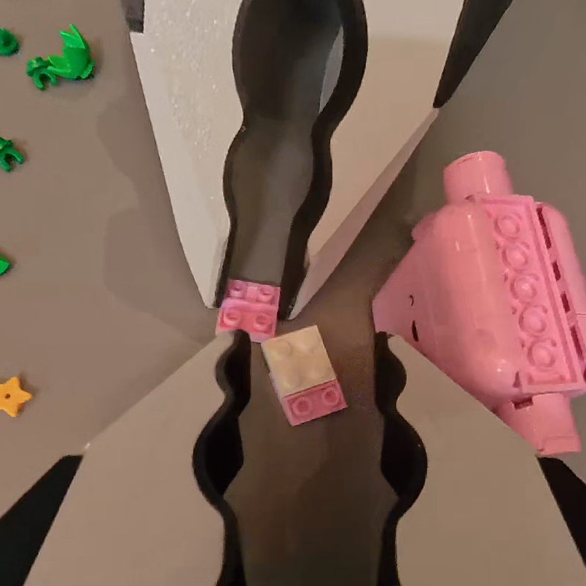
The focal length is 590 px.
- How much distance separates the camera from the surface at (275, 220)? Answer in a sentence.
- The surface at (275, 220) has a depth from the camera of 184 mm.
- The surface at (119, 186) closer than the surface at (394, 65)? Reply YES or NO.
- NO
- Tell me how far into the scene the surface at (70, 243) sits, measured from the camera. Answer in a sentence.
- Judging by eye, the surface at (70, 243) is 171 mm from the camera.
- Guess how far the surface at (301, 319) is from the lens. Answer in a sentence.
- Judging by eye, the surface at (301, 319) is 170 mm from the camera.
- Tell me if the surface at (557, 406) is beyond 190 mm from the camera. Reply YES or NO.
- NO
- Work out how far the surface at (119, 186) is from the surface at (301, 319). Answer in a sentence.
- The estimated distance from the surface at (301, 319) to the surface at (119, 186) is 65 mm.
